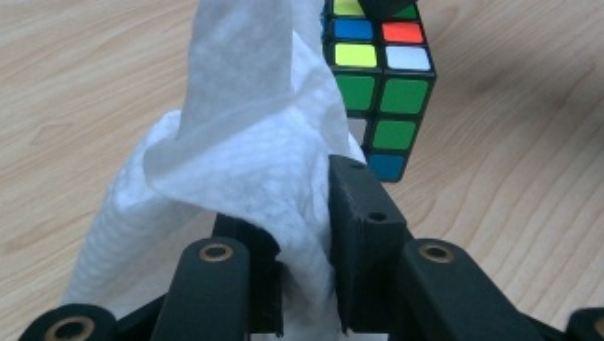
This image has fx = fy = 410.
Query: Tell me the distance from the viewpoint to the crumpled white wipe near (241,122).
Result: roughly 88 millimetres
Query: Tell me the distance from the viewpoint to the spot at (41,101).
Result: roughly 211 millimetres
Query: Tell me the distance from the viewpoint to the spot at (68,144).
Result: roughly 190 millimetres
Query: Tell me the distance from the viewpoint to the spot at (399,127).
Result: roughly 158 millimetres
